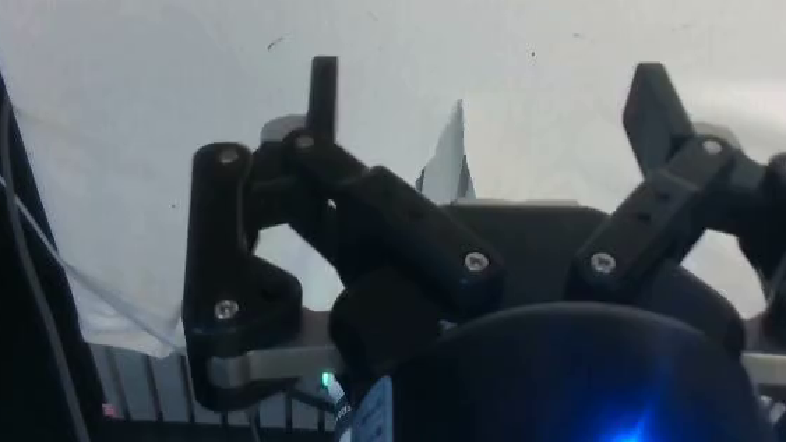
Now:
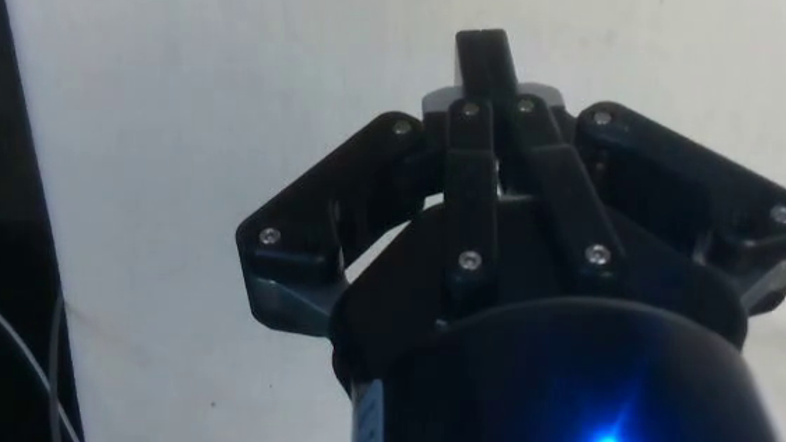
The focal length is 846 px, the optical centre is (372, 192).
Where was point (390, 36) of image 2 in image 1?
out of view
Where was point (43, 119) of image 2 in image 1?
out of view
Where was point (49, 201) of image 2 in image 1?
out of view
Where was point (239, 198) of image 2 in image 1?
[174, 8]
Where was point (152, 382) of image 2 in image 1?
[112, 188]
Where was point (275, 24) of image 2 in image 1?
out of view
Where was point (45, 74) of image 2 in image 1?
out of view
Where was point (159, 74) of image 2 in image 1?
out of view
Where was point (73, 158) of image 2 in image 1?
out of view
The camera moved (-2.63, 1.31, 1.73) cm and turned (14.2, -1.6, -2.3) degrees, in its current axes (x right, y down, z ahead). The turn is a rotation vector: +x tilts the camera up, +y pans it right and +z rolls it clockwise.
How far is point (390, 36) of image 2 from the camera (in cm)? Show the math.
In image 1: out of view, so can't triangulate
Depth ≈ 55.7 cm
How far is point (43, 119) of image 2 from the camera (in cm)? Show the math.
In image 1: out of view, so can't triangulate
Depth ≈ 61.5 cm
